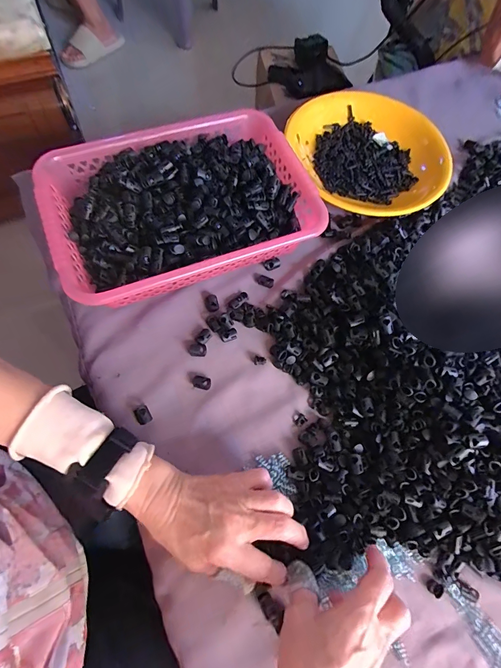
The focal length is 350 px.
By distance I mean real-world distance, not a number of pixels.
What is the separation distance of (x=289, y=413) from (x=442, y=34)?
34.74 inches

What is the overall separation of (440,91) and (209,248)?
0.579m

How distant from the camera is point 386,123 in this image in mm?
545

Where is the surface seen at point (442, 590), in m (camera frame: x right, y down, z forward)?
(0.184, 0.246, 0.339)

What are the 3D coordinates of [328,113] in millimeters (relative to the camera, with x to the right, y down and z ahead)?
(122, -349, 551)

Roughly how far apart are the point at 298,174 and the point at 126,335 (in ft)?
0.949

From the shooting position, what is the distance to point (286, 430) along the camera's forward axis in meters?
0.384

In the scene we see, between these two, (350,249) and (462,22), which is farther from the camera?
(462,22)

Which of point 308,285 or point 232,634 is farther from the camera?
point 308,285

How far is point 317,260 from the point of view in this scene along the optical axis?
1.519ft

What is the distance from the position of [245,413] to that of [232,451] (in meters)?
0.043

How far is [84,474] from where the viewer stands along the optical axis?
0.287 m

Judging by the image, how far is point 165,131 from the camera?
0.431 metres

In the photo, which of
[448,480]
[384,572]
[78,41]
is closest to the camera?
[384,572]

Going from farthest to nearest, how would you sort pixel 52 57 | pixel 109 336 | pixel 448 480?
pixel 52 57
pixel 109 336
pixel 448 480

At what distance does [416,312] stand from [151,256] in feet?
1.160

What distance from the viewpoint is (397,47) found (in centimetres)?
86.5

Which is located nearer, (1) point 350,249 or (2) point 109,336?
(2) point 109,336

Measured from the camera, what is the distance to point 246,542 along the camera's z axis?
29.2cm

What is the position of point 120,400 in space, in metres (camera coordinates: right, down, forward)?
(-0.142, 0.072, 0.377)

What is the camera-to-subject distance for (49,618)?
0.290 meters

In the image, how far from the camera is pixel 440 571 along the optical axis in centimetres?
34.5

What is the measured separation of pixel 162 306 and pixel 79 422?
0.172m
